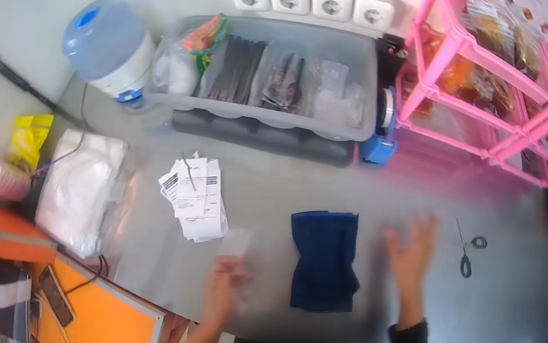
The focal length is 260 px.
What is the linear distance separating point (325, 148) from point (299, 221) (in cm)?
20.9

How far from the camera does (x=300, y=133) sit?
59.5cm

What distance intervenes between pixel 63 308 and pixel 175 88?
645 millimetres

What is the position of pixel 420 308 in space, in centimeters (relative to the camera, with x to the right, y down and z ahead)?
(26.1, 23.2, 34.3)

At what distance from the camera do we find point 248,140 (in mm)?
663

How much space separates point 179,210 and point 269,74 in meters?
0.36

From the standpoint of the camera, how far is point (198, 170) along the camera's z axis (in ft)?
1.70

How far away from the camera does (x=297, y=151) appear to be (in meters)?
0.64

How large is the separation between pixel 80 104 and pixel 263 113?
646 mm

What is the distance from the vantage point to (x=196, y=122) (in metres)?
0.65

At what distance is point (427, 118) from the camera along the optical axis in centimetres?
55.9

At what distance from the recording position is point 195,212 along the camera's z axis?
0.48 m

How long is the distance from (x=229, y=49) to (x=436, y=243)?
2.109 ft

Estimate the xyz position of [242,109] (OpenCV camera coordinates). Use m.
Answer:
(-0.066, -0.131, 0.531)

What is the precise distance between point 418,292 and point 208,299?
1.151 feet

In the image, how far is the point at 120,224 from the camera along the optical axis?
1.751ft

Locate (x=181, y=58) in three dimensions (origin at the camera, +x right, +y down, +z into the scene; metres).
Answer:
(-0.213, -0.270, 0.534)

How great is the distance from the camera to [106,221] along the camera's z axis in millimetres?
513
